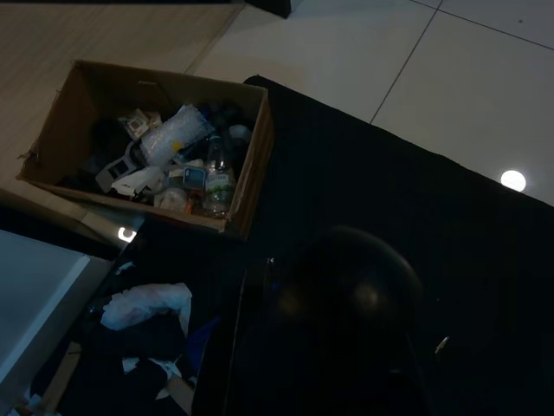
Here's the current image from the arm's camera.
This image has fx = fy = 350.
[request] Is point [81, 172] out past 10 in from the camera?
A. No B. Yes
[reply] B
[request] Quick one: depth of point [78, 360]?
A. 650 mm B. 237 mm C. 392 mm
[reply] A
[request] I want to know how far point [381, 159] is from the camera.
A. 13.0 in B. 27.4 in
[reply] B
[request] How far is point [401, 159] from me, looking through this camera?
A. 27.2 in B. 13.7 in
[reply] A
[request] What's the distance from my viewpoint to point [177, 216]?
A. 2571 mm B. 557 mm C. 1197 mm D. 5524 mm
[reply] B
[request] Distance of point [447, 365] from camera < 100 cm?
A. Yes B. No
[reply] A
